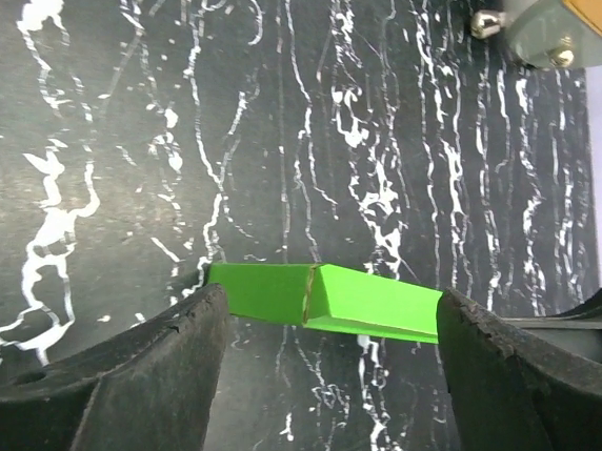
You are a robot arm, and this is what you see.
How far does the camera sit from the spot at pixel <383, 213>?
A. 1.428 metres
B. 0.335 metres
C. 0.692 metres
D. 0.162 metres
B. 0.335 metres
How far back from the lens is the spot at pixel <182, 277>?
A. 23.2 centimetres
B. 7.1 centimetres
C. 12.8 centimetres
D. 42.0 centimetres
A. 23.2 centimetres
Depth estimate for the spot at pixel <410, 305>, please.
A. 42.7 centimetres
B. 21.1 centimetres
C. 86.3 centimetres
B. 21.1 centimetres
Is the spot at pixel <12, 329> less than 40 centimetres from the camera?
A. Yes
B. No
A. Yes
